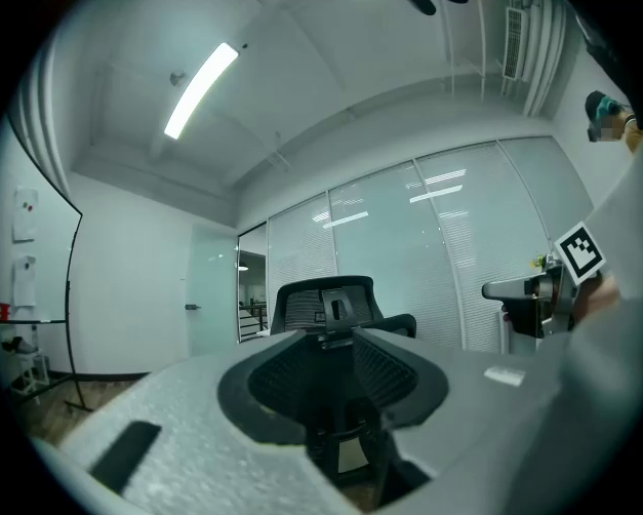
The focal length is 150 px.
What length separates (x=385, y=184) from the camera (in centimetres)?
151.4

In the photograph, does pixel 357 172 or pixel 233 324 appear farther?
pixel 233 324

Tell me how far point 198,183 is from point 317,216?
94.25 inches

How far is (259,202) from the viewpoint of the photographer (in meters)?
2.580

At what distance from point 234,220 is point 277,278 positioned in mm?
1736

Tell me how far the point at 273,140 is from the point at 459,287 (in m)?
2.976

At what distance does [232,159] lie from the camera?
2.210m

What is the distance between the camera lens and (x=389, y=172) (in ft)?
4.938

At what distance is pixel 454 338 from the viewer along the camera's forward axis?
97.9 centimetres

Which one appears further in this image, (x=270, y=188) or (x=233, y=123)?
(x=270, y=188)

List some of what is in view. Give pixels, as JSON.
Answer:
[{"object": "chair", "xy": [327, 303]}]

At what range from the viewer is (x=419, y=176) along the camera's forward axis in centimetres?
132.8

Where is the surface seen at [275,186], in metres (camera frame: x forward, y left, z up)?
(2.438, 0.786, 1.210)

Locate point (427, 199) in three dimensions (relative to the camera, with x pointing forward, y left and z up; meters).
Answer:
(1.269, -1.020, 0.564)

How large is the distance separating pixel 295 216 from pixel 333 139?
133.3 cm

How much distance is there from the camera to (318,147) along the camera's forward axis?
210.3cm

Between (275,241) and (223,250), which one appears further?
(223,250)

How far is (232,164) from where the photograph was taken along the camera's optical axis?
7.567 ft
